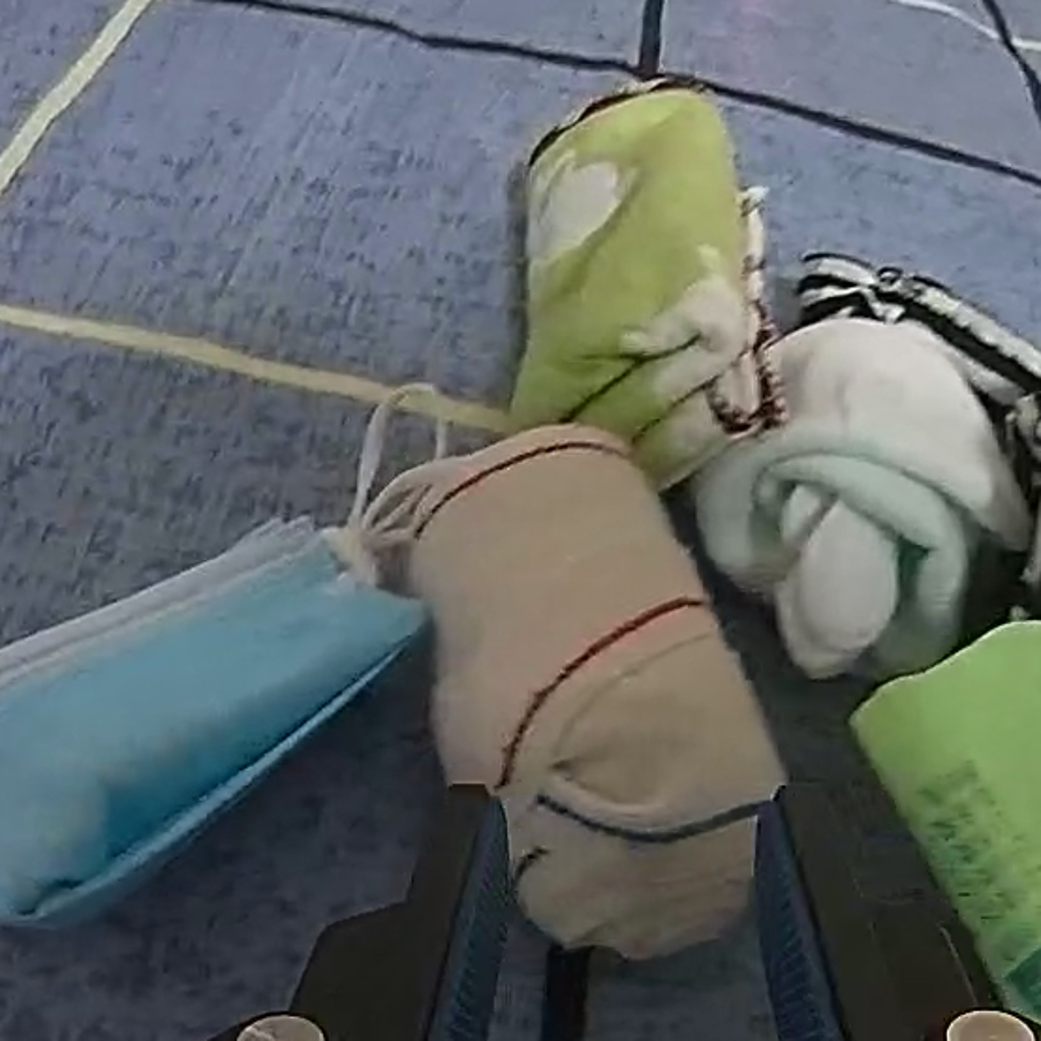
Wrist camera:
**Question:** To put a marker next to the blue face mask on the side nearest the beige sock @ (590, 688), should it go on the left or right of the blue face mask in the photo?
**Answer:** Right

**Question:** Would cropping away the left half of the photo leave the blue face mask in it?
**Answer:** No

